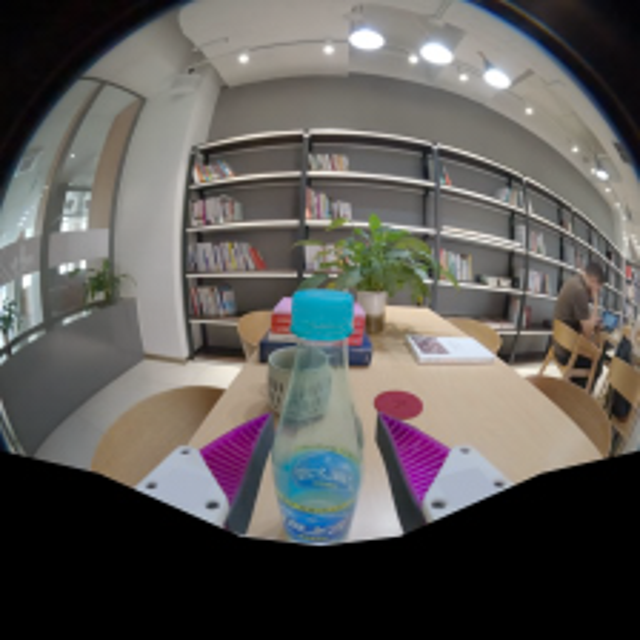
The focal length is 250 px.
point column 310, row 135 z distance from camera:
167.8 centimeters
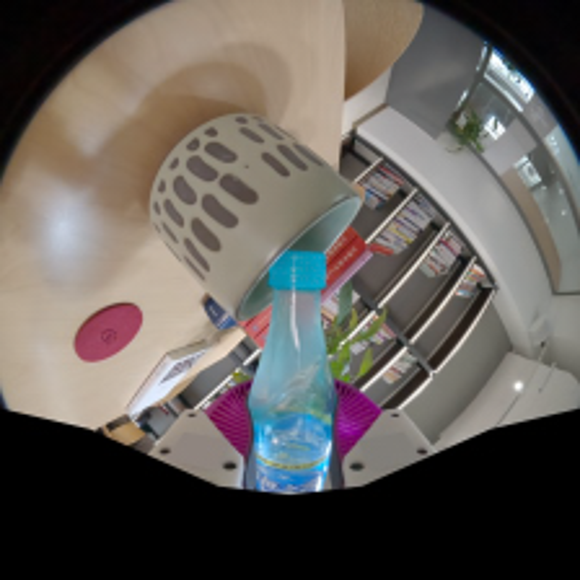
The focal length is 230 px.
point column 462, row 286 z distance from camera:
165.5 centimeters
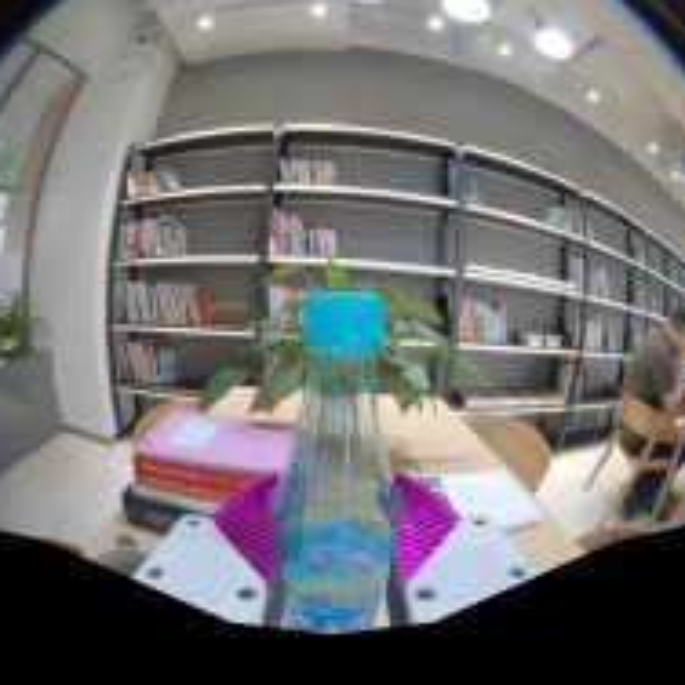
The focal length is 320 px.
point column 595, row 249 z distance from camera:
181.6 centimeters
